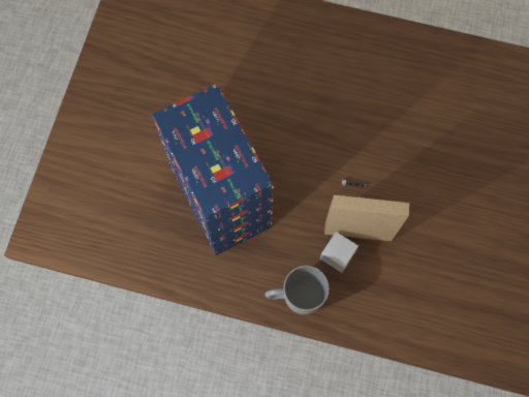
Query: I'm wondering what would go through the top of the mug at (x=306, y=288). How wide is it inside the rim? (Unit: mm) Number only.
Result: 71
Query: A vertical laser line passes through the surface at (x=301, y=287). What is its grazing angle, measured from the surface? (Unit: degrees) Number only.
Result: 90
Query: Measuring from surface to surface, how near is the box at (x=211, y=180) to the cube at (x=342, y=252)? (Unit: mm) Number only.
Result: 102
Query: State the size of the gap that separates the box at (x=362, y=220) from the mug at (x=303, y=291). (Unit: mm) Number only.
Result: 79
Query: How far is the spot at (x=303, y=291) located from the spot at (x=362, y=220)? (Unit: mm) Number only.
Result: 173
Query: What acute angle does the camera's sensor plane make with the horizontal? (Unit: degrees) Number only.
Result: 17
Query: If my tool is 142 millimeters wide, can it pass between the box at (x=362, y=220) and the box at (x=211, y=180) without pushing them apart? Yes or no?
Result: no
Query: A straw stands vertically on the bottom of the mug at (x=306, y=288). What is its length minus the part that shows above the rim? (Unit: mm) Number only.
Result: 72
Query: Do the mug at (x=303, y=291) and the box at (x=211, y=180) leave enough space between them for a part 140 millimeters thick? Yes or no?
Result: no
